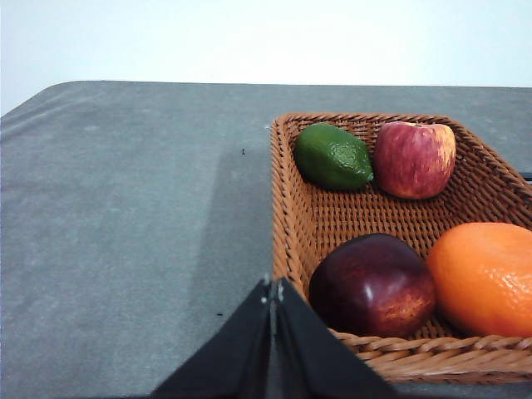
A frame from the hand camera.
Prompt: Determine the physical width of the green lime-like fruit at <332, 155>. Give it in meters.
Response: about 0.058 m

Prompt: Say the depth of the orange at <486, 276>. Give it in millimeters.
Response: about 205 mm

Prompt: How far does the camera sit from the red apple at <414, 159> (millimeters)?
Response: about 326 mm

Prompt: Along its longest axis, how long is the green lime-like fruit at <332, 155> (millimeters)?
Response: about 82 mm

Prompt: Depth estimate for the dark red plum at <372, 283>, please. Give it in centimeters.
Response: about 19.6 cm

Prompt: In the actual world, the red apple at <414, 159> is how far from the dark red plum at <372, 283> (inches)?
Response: about 6.5 in

